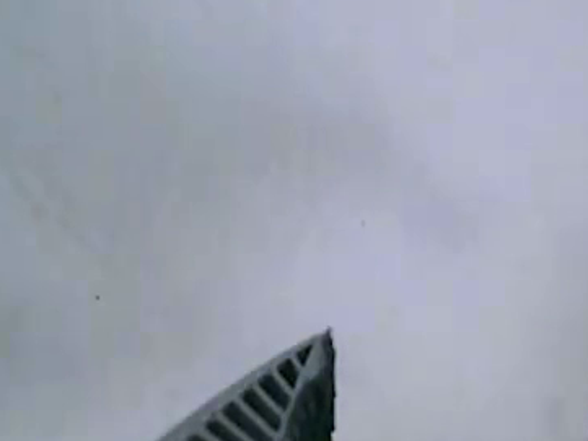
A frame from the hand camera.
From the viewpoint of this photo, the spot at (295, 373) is 11.4 centimetres away.
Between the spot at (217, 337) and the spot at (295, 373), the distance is 7.1 centimetres.
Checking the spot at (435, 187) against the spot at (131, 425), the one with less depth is the spot at (131, 425).
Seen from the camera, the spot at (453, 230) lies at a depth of 19.9 centimetres.
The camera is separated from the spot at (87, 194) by 18.5 centimetres.
